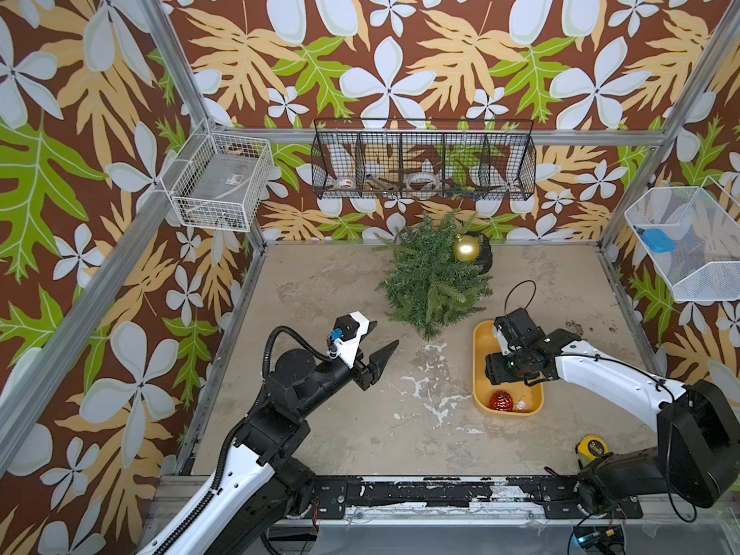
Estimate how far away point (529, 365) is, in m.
0.66
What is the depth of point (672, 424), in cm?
42.8
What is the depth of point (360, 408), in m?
0.89
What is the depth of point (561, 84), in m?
0.86
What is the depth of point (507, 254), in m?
1.20
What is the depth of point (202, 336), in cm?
94.0
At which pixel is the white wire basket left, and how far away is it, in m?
(218, 180), 0.870 m
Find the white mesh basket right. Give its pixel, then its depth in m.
(720, 254), 0.792 m
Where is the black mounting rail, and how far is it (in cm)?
(420, 496), 76.4 cm
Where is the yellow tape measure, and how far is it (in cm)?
(588, 446), 80.1 cm
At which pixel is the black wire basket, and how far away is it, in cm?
(470, 159), 99.1 cm
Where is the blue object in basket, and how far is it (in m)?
(655, 238), 0.877 m
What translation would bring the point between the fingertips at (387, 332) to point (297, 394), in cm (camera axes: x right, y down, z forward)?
-12.0, 6.8, -15.5
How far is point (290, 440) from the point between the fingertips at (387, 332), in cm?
24.3
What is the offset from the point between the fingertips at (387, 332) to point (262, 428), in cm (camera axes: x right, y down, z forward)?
-17.3, 11.9, -15.2
